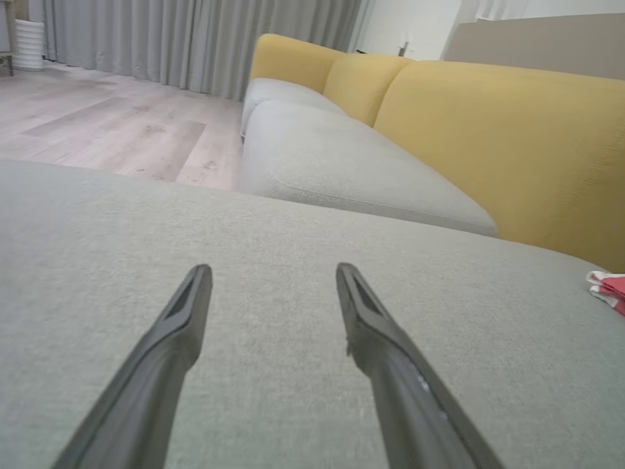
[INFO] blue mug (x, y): no blue mug in this image
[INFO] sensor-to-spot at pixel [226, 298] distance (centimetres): 22.3
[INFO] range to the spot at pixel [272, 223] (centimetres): 34.8
